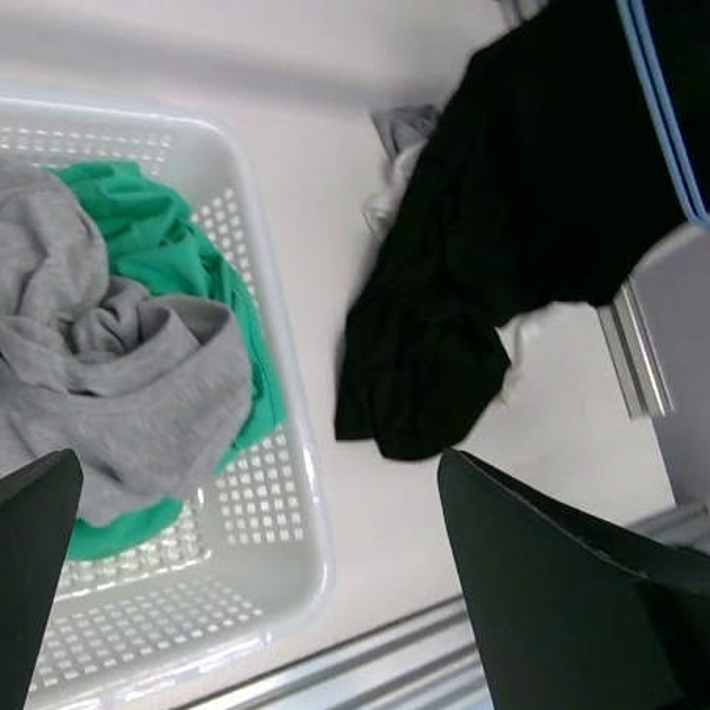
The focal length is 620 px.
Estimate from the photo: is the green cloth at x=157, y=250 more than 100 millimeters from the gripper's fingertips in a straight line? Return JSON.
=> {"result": true}
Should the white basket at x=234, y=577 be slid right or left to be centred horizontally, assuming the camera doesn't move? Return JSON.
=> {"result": "right"}
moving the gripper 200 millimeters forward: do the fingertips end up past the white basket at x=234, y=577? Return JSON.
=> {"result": true}
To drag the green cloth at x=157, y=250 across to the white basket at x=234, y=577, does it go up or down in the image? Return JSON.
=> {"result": "down"}
